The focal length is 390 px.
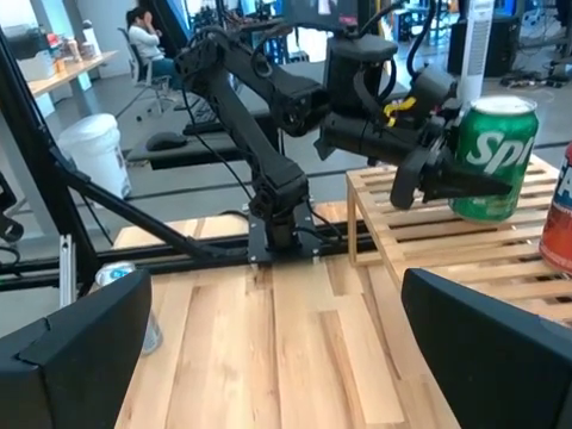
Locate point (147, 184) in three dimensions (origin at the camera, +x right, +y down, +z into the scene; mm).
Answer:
(-1116, -245, 2989)

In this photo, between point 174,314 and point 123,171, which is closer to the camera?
point 174,314

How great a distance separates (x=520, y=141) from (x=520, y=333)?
36.5cm

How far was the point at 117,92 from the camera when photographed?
463.9 cm

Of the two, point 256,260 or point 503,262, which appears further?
point 256,260

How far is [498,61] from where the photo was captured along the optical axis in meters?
4.10

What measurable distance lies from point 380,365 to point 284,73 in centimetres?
40.1

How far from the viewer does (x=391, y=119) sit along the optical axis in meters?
0.44

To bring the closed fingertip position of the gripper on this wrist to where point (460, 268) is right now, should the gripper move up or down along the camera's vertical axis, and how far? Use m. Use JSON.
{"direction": "down", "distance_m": 0.032}

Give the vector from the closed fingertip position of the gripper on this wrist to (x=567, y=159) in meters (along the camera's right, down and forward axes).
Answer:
(0.224, -0.063, 0.221)

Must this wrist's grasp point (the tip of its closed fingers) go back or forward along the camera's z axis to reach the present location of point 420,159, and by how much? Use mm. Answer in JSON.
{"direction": "forward", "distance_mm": 278}

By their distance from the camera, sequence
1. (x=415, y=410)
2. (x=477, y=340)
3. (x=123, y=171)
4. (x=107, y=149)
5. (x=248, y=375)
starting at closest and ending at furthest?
(x=477, y=340) < (x=415, y=410) < (x=248, y=375) < (x=107, y=149) < (x=123, y=171)

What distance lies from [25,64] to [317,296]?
240.6 centimetres

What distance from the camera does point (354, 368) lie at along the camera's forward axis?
49.0 cm

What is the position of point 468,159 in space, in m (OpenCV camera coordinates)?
(0.180, -0.055, 0.403)

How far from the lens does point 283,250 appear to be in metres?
0.68

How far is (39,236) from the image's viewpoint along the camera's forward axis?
238.7cm

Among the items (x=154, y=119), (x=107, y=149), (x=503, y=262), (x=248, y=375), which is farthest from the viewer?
(x=154, y=119)

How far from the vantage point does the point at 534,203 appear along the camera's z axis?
0.47 metres

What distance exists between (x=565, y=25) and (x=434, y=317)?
17.392 feet

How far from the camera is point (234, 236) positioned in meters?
0.73

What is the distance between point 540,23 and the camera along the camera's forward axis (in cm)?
452.6

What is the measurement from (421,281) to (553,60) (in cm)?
507.9

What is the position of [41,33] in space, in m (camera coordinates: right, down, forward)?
(-1.447, -1.071, 2.122)

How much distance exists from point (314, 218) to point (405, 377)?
363 millimetres

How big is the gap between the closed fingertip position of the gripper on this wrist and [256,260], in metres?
0.56

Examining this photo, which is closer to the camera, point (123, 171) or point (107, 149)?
point (107, 149)
